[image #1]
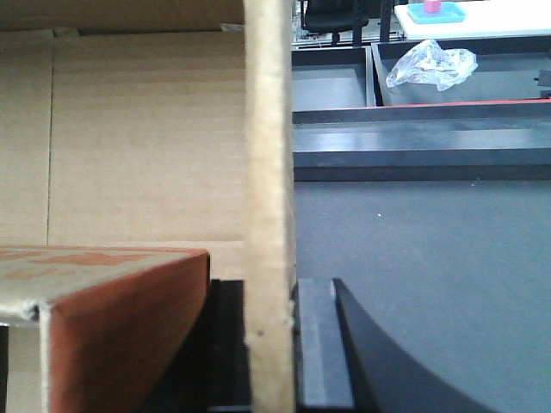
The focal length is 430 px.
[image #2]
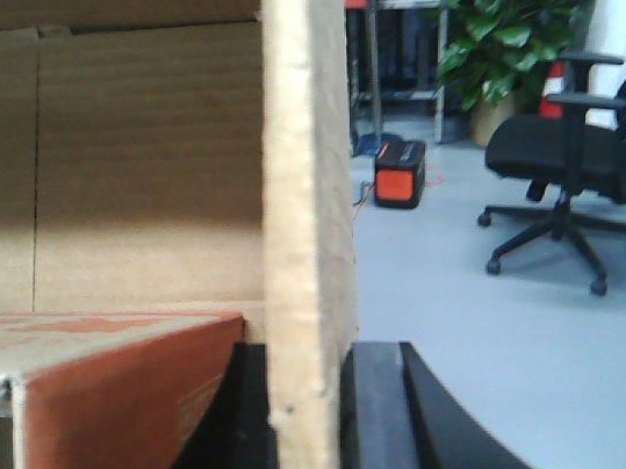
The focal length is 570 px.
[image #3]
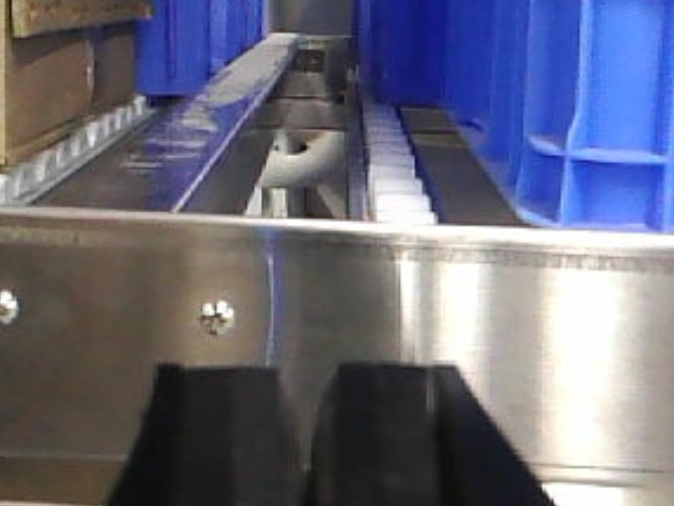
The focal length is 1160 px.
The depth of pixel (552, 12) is 38 cm.
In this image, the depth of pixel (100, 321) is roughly 31 cm.
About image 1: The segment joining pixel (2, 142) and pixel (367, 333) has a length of 25 cm.
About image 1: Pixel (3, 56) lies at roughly 29 cm from the camera.
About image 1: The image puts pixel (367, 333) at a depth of 8 cm.
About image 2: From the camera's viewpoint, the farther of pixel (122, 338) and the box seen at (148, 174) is the box seen at (148, 174).
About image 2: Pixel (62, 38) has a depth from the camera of 30 cm.
